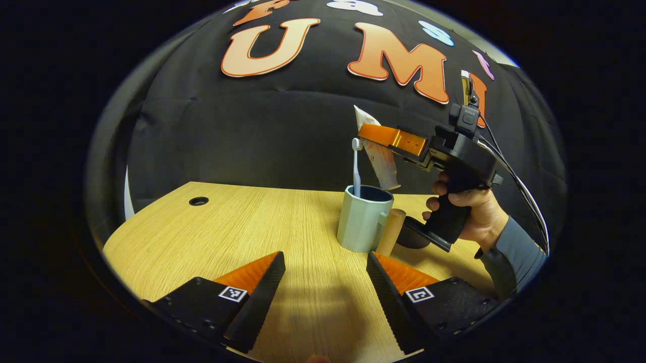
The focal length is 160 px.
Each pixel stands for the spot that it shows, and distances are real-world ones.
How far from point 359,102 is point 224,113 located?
429 millimetres

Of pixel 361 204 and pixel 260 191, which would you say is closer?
pixel 361 204

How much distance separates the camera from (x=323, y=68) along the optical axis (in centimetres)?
35.9

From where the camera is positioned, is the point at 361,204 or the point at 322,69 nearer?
the point at 361,204

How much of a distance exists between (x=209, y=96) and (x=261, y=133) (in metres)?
0.271

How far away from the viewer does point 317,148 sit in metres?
0.485

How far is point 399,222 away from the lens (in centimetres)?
18.8

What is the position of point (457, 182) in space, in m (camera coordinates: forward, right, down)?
(0.146, 0.161, -0.004)

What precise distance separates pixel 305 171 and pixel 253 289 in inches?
18.16

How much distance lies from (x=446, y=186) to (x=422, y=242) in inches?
6.82

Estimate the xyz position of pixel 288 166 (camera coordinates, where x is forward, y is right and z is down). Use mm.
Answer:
(506, -113, -71)

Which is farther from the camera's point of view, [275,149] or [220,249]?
[275,149]

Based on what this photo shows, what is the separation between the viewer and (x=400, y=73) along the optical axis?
360mm

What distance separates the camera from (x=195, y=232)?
254mm

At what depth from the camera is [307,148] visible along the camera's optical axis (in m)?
0.483

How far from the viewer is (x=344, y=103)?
419 mm

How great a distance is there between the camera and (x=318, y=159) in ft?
1.645

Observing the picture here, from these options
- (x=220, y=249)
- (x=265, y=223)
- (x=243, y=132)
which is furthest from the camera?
(x=243, y=132)

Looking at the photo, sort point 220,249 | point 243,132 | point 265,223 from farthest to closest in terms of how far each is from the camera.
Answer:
point 243,132 → point 265,223 → point 220,249

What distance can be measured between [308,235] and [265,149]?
33.0cm

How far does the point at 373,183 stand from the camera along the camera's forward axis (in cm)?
55.6

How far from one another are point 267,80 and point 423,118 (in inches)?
21.14

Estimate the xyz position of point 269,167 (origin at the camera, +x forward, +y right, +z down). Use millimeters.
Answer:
(503, -178, -68)
